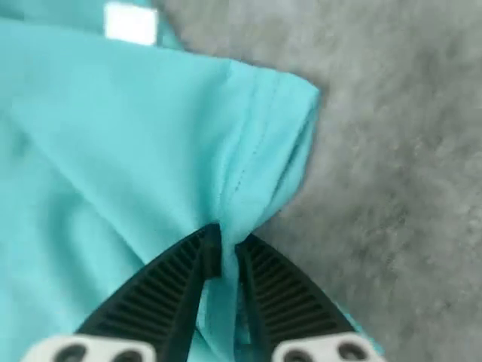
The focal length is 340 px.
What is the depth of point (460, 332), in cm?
14.6
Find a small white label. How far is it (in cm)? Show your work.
Position in the image: (129, 23)
Opposite edges: (103, 19), (157, 28)
Apparent size = √((157 − 103)² + (28 − 19)²) = 55 px
Real size ≈ 1.7 cm
Distance = focal length × real size ÷ apparent size = 340 × 1.7 ÷ 55 = 10.5 cm
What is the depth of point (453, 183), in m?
0.132
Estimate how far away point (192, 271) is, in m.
0.104
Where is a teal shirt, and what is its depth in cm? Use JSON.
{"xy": [136, 144], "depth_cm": 11.7}
